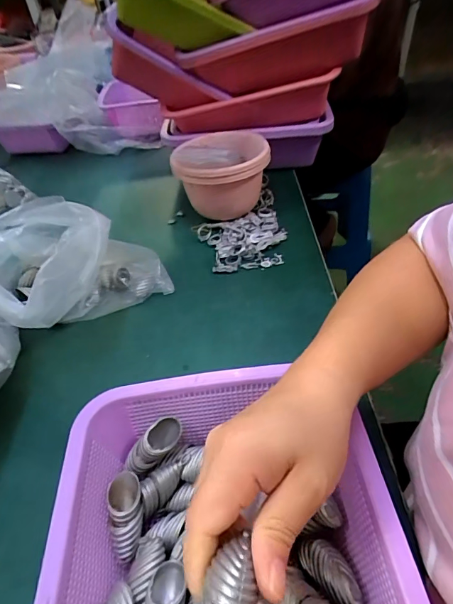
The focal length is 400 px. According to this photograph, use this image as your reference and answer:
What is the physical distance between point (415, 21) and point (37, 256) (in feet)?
6.198

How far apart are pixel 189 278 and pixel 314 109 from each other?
336mm

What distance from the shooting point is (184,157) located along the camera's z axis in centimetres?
56.3

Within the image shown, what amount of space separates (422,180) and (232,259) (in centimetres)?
154.8

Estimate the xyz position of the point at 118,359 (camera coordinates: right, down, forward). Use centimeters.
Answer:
(-12.7, 6.8, 47.3)

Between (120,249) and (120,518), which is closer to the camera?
(120,518)

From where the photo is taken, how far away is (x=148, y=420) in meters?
0.358

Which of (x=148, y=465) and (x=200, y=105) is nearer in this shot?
(x=148, y=465)

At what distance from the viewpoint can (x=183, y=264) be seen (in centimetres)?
58.0

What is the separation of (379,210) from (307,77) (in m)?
1.328

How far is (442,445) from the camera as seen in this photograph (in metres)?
0.226

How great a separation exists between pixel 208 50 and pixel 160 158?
1.010 feet

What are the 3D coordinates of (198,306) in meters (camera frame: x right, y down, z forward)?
(-0.036, 0.006, 0.520)

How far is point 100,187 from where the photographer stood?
76.8 centimetres

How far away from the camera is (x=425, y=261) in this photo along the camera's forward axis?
29.7 centimetres

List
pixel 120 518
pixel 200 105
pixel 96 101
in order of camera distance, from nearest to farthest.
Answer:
pixel 120 518, pixel 200 105, pixel 96 101

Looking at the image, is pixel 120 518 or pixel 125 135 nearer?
pixel 120 518

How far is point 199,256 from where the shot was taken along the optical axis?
1.936 ft

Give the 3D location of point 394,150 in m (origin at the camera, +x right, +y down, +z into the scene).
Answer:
(0.746, -0.673, 1.792)

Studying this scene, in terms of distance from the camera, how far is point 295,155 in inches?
26.97

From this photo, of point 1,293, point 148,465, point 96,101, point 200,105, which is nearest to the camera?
point 148,465

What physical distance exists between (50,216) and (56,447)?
263 millimetres

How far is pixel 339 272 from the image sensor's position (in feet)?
4.464
